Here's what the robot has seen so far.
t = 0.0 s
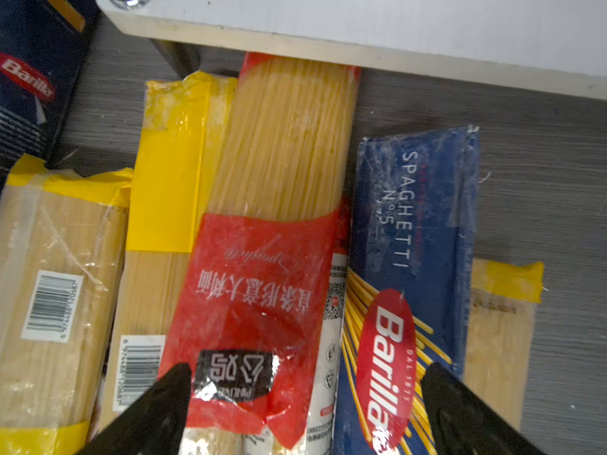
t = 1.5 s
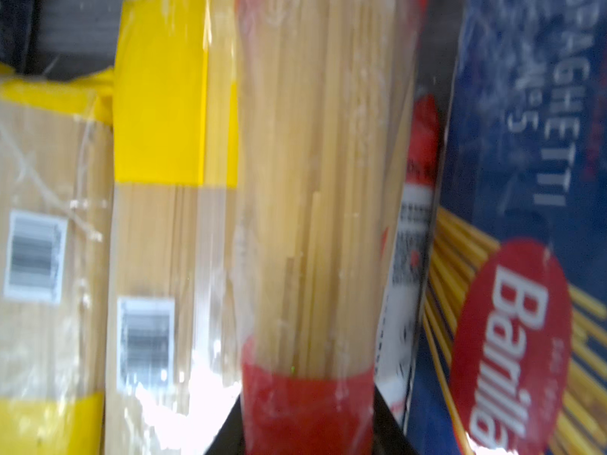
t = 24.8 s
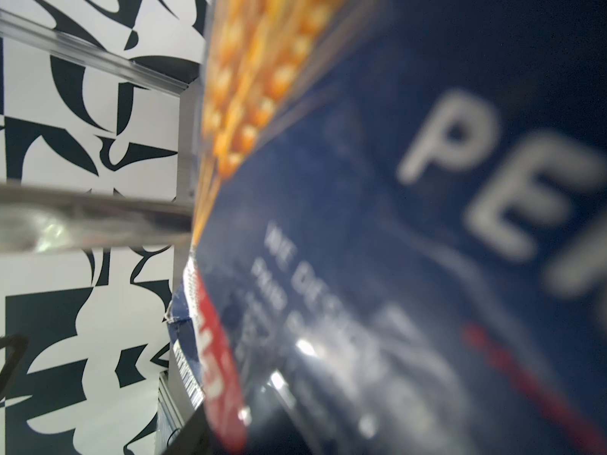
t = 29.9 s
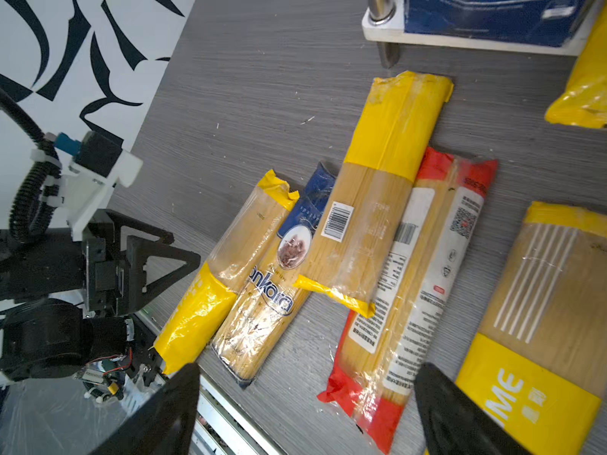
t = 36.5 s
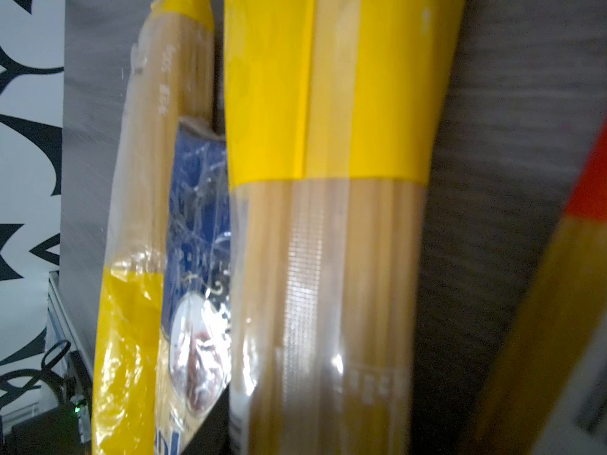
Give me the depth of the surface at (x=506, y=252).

Depth: 7.2 cm.

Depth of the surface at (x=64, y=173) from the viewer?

40.9 cm from the camera.

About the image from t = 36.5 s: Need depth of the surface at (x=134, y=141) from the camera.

Around 14.9 cm.

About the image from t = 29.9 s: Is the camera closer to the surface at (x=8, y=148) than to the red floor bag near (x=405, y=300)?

No

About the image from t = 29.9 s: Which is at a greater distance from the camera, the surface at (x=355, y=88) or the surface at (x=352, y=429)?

The surface at (x=355, y=88) is further.

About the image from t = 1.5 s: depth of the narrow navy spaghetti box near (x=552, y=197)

It's roughly 8.4 cm from the lens.

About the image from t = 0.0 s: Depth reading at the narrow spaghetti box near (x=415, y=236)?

Its depth is about 14.9 cm.

